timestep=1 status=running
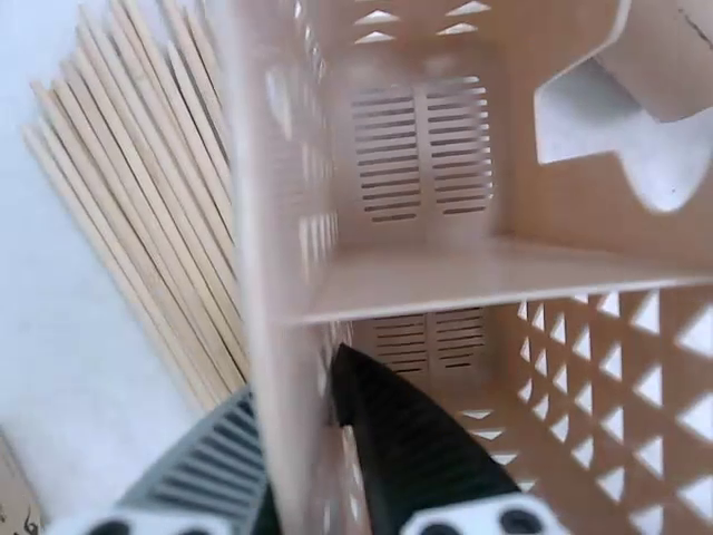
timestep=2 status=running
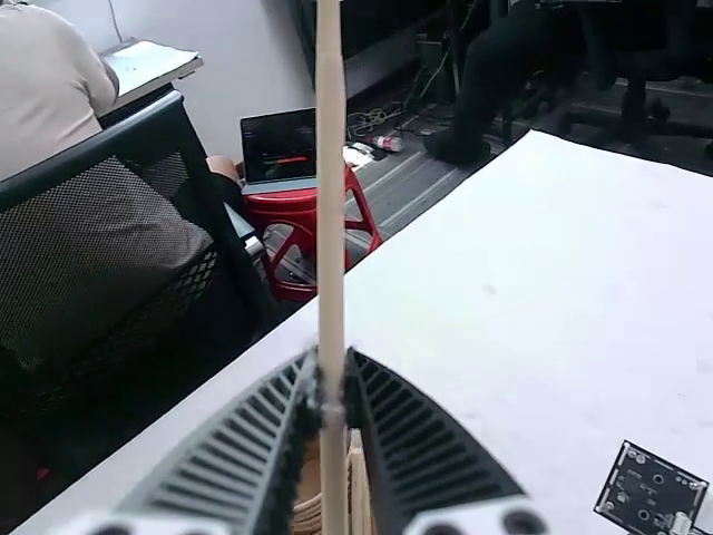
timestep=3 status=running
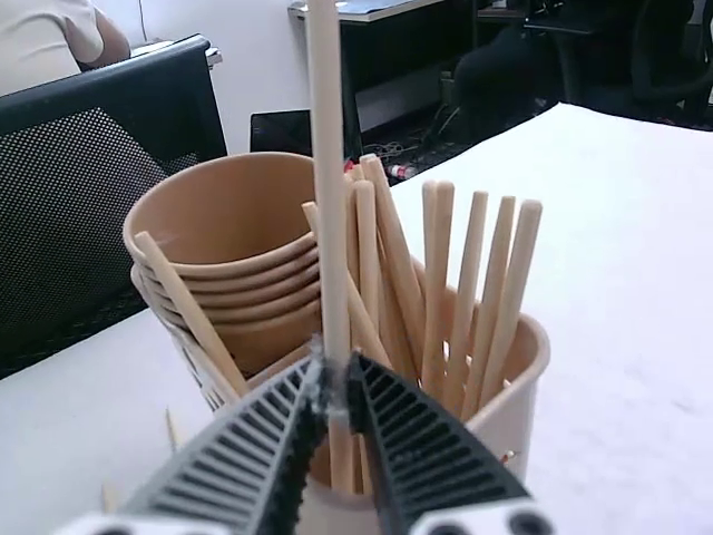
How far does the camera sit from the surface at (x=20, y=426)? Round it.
0.39 meters.
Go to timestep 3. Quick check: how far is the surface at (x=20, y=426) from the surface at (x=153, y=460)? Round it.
0.13 meters.
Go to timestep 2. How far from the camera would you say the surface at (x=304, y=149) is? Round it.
1.52 meters.
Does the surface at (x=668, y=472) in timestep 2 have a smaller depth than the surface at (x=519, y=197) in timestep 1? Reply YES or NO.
NO.
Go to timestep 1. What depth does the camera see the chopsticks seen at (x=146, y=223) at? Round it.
0.22 meters.
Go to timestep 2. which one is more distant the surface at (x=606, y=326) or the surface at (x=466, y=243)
The surface at (x=466, y=243).
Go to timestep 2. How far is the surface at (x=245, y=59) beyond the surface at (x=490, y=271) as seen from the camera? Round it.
1.77 meters.
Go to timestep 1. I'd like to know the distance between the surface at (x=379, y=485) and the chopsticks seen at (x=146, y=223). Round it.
0.17 meters.
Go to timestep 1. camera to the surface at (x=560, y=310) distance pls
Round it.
0.17 meters.
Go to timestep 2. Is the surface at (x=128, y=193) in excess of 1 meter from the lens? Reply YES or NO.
NO.
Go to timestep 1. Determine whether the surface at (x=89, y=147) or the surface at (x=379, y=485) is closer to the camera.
The surface at (x=379, y=485).
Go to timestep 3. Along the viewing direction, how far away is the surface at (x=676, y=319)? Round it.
0.35 meters.
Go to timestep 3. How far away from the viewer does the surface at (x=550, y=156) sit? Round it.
0.58 meters.
